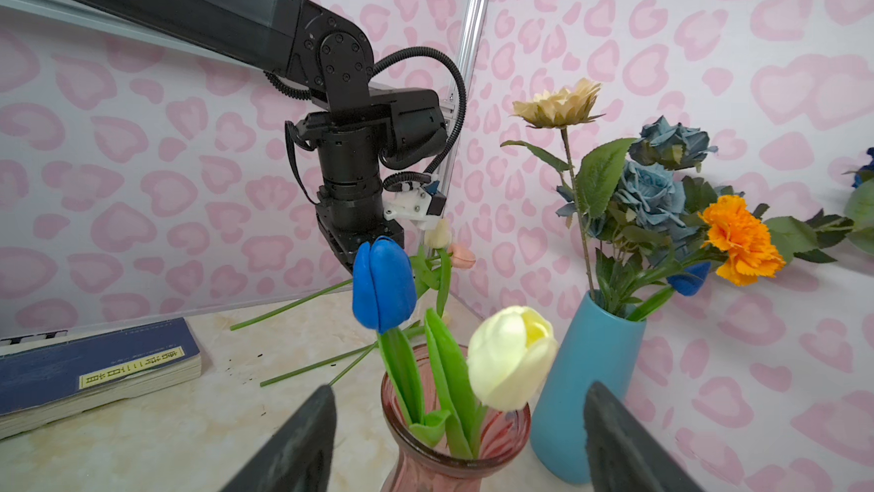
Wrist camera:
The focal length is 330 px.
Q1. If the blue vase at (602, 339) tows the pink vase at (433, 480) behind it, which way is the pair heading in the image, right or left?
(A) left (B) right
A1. (B) right

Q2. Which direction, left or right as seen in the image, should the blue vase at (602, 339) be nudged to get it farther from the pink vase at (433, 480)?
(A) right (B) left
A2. (A) right

